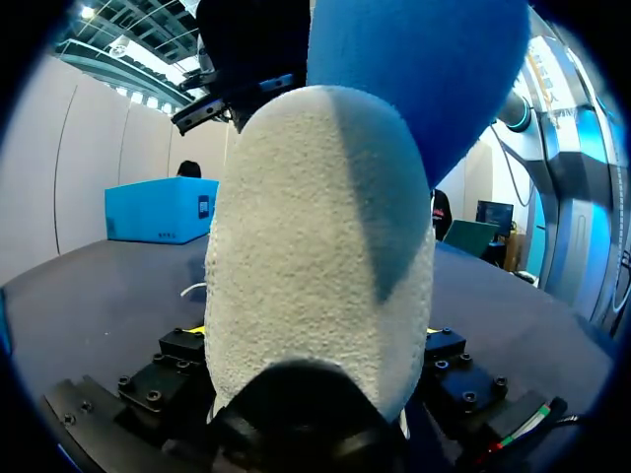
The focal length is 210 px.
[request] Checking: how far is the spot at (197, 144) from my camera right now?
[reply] Approximately 2.148 metres
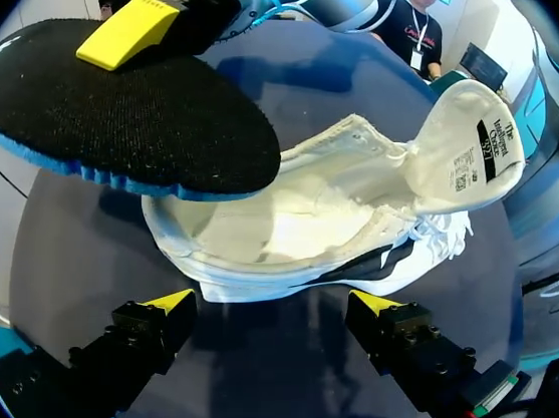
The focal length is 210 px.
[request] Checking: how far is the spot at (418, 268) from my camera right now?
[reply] Approximately 0.147 metres
